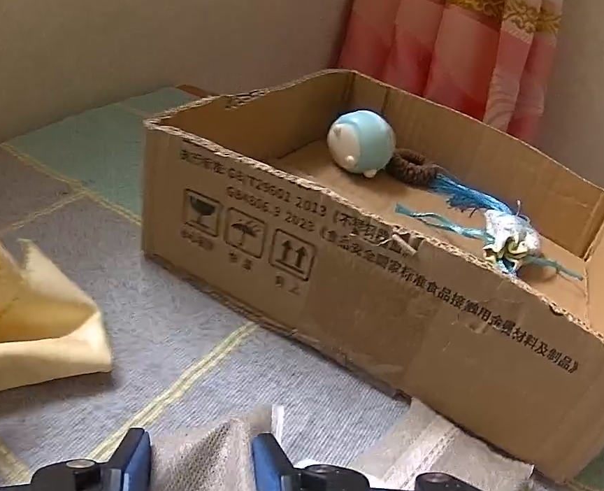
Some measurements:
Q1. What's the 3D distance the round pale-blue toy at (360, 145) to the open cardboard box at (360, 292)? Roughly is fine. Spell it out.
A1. seventeen centimetres

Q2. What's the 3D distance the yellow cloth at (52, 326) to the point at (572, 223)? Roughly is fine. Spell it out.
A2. thirty-eight centimetres

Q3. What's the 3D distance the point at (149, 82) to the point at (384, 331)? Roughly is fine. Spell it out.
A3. thirty-nine centimetres

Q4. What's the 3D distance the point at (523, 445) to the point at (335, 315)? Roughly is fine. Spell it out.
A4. ten centimetres

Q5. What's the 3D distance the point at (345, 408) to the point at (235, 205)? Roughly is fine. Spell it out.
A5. ten centimetres

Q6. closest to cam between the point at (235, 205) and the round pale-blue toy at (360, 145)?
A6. the point at (235, 205)

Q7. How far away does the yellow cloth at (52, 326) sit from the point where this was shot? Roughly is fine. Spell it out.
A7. nineteen centimetres

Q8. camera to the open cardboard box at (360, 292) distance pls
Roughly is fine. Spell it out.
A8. twenty-two centimetres

